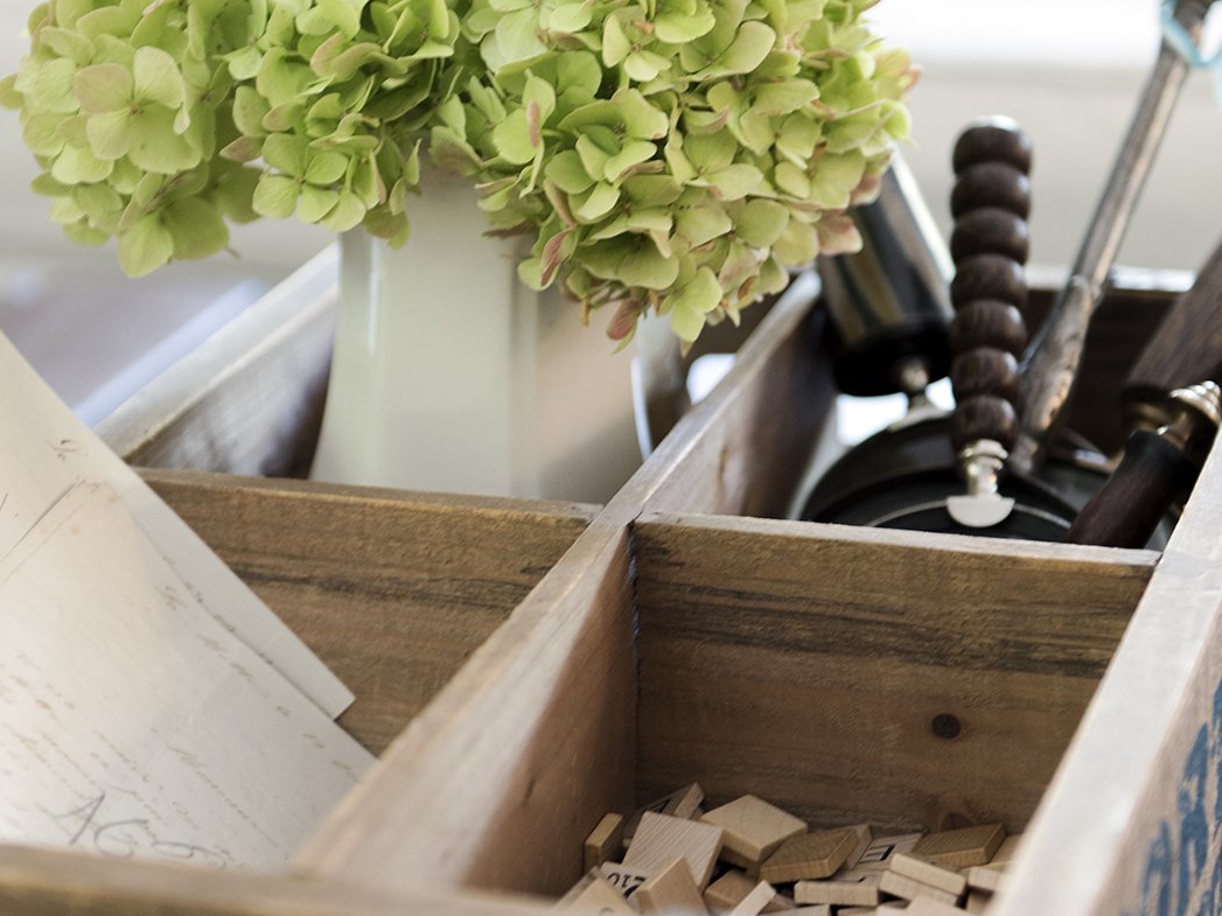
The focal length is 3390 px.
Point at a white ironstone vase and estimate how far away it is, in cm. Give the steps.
Position in the image: (472, 370)
Edges: (342, 272), (622, 483)
Apparent size = √((622 − 342)² + (483 − 272)²) = 351 px
Real size ≈ 9.6 cm
Depth = focal length × real size ÷ apparent size = 3390 × 9.6 ÷ 351 = 92.7 cm
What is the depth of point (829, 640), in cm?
84.8
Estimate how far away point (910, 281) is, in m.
1.015
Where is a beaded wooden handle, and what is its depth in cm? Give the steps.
Position in the image: (987, 279)
Edges: (979, 441), (991, 120)
Apparent size = √((991 − 979)² + (441 − 120)²) = 321 px
Real size ≈ 9.3 cm
Depth = focal length × real size ÷ apparent size = 3390 × 9.3 ÷ 321 = 98.2 cm
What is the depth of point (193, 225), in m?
0.906
